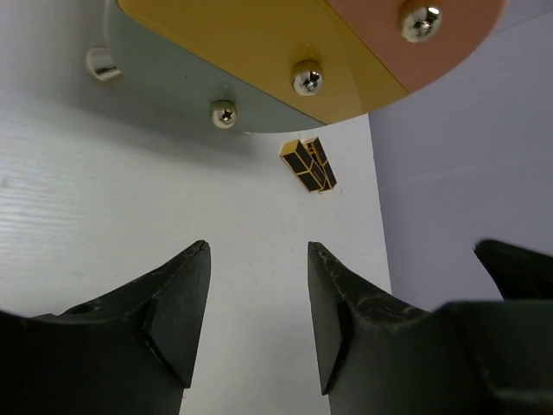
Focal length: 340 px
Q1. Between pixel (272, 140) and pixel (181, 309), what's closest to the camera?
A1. Pixel (181, 309)

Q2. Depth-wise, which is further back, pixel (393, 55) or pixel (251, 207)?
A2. Pixel (251, 207)

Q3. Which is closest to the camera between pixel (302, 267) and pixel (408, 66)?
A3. Pixel (408, 66)

